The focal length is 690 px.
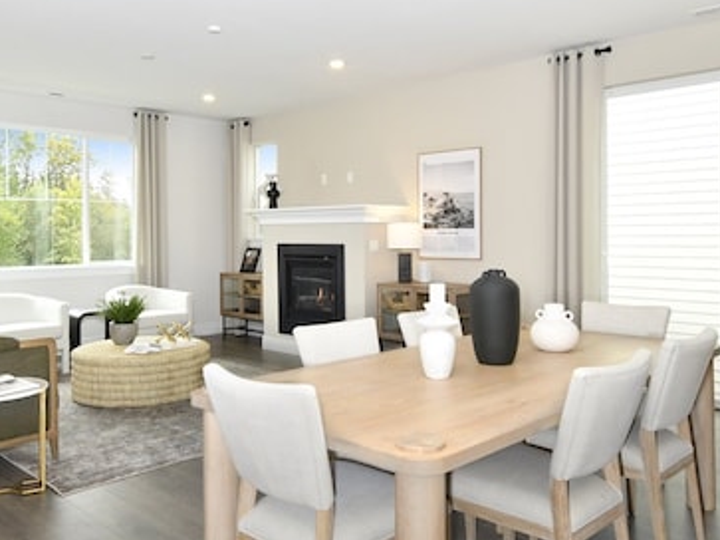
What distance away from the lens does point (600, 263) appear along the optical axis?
17.9 ft

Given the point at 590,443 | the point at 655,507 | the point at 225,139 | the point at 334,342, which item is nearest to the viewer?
the point at 590,443

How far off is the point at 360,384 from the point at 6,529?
5.84 ft

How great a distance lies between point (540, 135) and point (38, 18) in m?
3.93

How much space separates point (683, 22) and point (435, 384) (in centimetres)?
373

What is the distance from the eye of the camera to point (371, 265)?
674 cm

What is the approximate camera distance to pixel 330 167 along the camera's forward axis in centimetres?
767

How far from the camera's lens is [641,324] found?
3613 millimetres

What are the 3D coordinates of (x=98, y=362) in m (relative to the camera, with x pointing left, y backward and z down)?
(1.88, -4.95, 0.66)

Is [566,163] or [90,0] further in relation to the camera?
[566,163]

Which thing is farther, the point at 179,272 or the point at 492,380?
the point at 179,272

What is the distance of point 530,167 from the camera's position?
5861 millimetres

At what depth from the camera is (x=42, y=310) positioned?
6.41 m

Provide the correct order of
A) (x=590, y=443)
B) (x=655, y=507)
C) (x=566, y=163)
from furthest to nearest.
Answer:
(x=566, y=163), (x=655, y=507), (x=590, y=443)

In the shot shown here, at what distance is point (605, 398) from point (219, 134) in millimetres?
7422

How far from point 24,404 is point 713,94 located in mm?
4897

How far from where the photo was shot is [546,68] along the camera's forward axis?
18.7 ft

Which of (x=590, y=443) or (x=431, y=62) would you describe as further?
(x=431, y=62)

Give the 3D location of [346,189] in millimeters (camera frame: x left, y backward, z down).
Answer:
(155, -7508, -888)

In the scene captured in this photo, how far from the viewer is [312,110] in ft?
25.7

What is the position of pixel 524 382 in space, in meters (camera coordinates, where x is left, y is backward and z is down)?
(-0.59, -2.49, 0.40)

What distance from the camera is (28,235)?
7.16m

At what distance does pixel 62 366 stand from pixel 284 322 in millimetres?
2277
